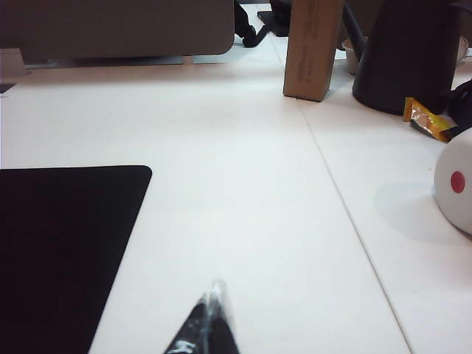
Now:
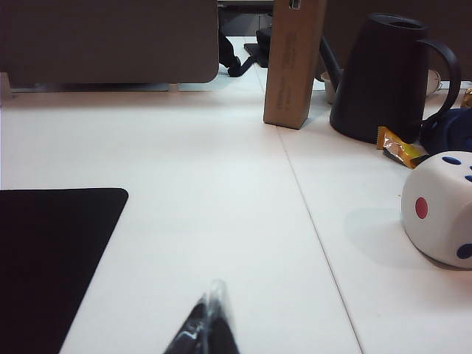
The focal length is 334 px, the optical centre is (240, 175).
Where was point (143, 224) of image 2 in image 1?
[169, 201]
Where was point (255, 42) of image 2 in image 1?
[269, 9]
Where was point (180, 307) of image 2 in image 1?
[213, 284]
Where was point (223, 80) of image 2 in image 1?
[238, 51]
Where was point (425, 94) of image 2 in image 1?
[455, 62]
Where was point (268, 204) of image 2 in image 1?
[294, 180]
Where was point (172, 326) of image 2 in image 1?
hidden
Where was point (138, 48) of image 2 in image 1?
[151, 19]
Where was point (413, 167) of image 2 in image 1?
[443, 139]
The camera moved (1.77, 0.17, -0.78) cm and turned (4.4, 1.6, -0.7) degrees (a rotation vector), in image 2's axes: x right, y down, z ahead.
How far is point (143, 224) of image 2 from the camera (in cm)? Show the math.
Match in image 1: (169, 201)
Lens distortion: small
Without the rotation = (169, 201) rotated by (-4.4, -1.6, 0.7) degrees = (158, 226)
Parallax in x = 158 - 143 = 15 px
Pixels from centre = 158 - 240 = -82 px
Depth = (focal length * move right - pixels from centre * move ahead) / parallax = (334 * 1.77 - (-82) * (-0.78)) / 15 = (591.18 - 63.96) / 15 = 527.22 / 15 = 35.1 cm
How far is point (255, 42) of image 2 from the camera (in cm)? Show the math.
Match in image 1: (269, 9)
Lens distortion: small
Without the rotation = (269, 9) rotated by (-4.4, -1.6, 0.7) degrees = (261, 40)
Parallax in x = 261 - 255 = 6 px, too small to triangulate
Depth ~ 119.1 cm
